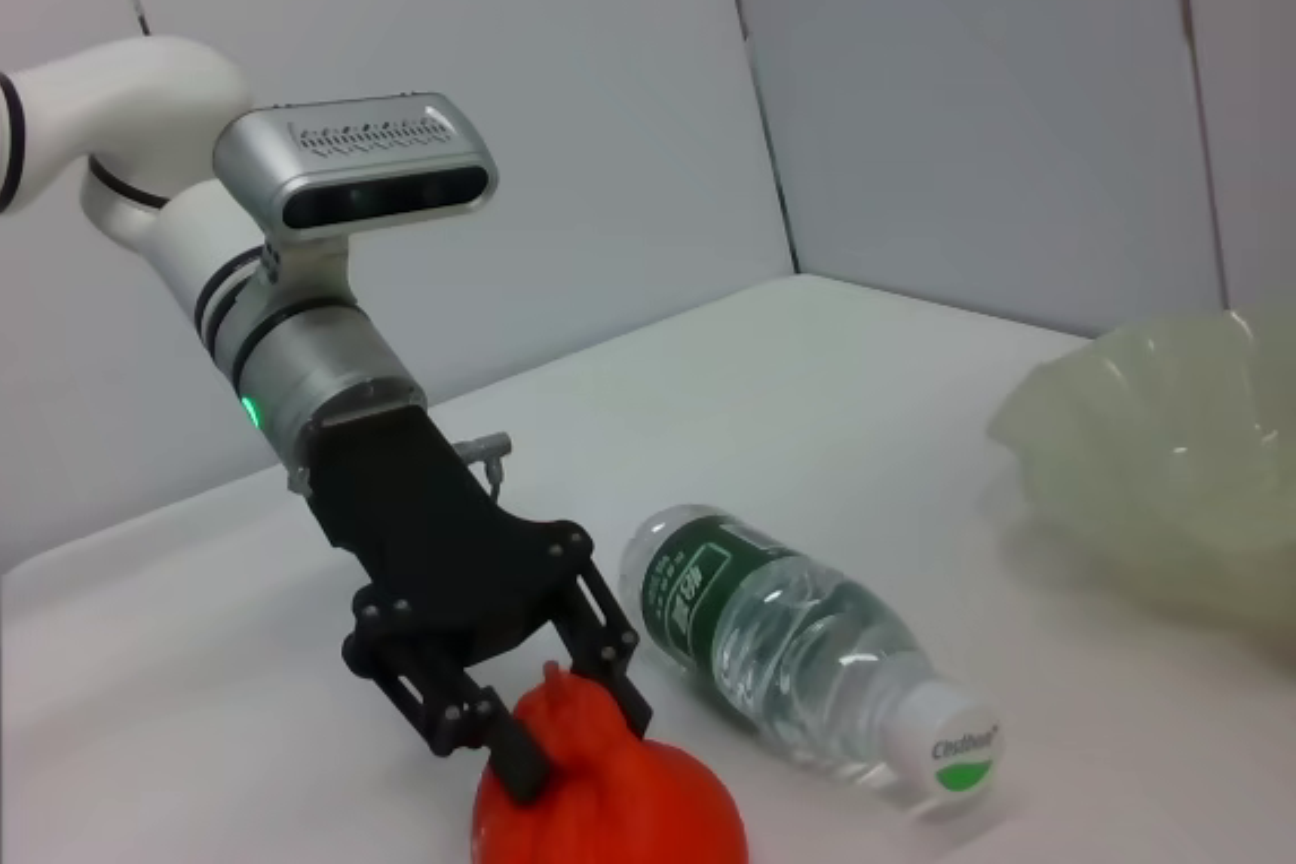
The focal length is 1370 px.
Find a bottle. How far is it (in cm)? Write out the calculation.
Position in the image: (801, 650)
Opposite edges: (753, 725), (869, 592)
Span in the image = √((869 - 753)² + (725 - 592)²) = 176 px
Actual span ≈ 6.1 cm
Distance = focal length × actual span / span in the image = 1370 × 6.1 / 176 = 47.5 cm
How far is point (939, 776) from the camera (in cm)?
40.8
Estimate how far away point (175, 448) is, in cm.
93.0
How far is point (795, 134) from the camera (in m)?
1.002
